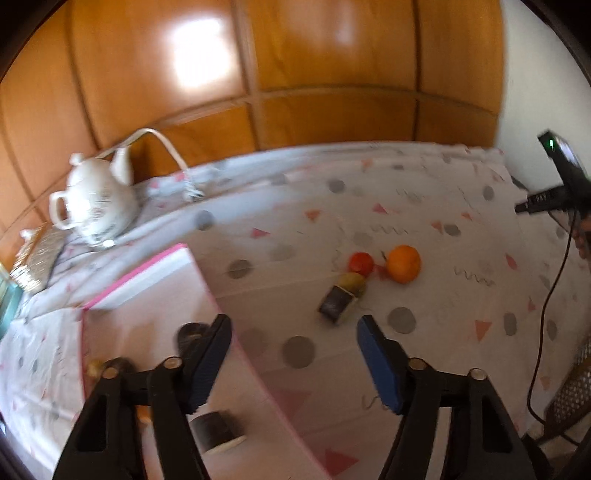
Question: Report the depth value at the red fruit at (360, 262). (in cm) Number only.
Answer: 23

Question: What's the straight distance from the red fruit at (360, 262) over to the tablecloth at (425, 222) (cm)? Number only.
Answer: 16

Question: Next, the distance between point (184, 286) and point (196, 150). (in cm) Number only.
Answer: 32

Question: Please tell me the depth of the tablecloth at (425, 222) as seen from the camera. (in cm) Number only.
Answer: 30

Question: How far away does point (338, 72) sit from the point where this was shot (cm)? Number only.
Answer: 34

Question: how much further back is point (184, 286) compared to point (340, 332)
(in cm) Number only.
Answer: 5

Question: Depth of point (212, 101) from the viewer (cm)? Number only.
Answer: 35

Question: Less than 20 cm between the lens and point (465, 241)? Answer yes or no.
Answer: no

